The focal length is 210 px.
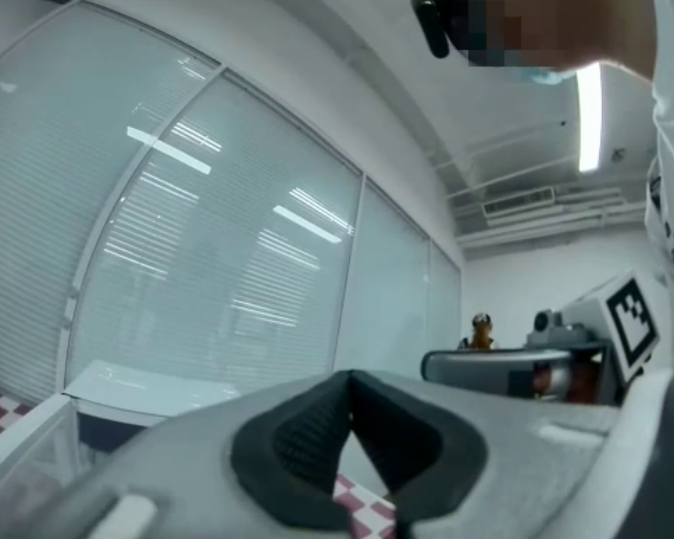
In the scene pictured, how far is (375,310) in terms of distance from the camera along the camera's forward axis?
1443 mm

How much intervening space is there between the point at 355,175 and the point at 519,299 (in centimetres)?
293.7

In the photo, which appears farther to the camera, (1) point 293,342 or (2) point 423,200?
(2) point 423,200

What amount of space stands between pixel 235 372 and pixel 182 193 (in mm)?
772

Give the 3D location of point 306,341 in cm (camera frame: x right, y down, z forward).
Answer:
(-15.7, 36.7, 103.5)

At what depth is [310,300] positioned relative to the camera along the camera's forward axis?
1.089m

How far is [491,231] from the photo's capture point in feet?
8.609

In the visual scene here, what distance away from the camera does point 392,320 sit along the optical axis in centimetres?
157.0

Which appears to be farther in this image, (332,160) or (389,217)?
(389,217)

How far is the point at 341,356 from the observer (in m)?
1.177

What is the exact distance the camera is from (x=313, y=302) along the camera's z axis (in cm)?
110.0

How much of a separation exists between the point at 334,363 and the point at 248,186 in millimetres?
1041

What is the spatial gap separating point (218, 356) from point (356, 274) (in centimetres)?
91.4

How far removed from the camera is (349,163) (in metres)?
1.440

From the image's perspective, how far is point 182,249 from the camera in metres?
0.705

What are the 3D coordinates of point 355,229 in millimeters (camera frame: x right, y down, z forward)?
(122, -269, 1397)

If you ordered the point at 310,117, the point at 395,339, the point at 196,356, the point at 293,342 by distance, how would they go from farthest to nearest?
1. the point at 395,339
2. the point at 310,117
3. the point at 293,342
4. the point at 196,356

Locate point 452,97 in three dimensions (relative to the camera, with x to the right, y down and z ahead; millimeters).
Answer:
(1183, -1773, 1629)

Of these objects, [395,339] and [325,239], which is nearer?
[325,239]

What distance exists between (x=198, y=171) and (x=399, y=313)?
161.9 cm

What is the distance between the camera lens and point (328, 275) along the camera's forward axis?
1.198 metres

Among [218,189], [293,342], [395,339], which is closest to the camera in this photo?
[218,189]

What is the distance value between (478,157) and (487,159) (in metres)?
0.124
